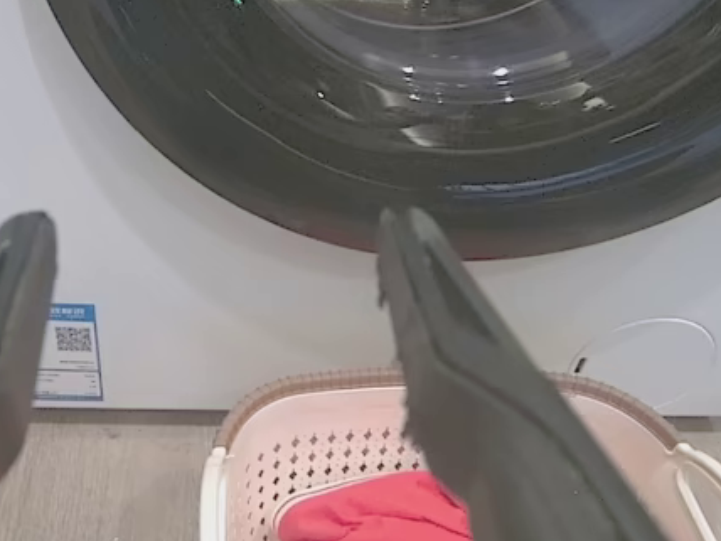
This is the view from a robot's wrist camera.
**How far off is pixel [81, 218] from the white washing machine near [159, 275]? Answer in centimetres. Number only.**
7.2

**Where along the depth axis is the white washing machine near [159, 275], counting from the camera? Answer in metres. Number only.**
0.582

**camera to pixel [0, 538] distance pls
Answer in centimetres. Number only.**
62.1

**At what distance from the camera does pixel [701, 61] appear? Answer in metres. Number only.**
0.478

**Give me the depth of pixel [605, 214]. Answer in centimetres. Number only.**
52.2

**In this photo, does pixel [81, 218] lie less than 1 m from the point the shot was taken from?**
yes

